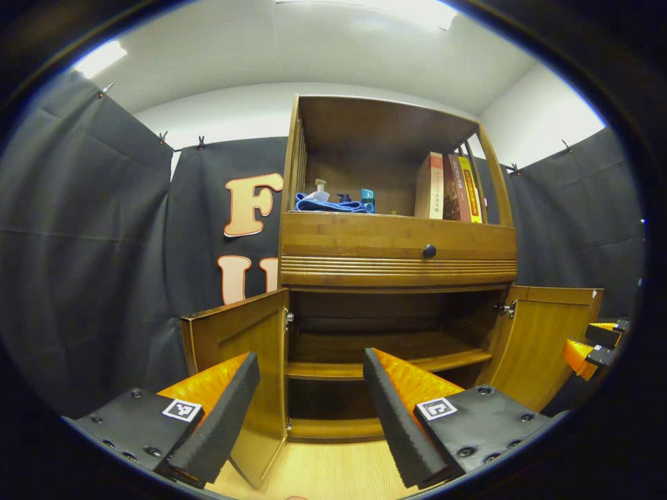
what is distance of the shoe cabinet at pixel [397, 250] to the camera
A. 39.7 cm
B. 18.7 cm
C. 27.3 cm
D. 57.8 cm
A.
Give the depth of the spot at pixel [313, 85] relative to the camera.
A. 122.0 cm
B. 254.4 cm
A.
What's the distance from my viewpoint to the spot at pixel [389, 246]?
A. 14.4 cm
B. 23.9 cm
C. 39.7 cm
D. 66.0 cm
C.
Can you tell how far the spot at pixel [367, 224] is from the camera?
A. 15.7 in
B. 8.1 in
A.
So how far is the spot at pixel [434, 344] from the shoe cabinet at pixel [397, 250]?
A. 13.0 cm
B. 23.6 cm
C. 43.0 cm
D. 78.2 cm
C.
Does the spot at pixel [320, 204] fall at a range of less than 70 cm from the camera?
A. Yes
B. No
A.
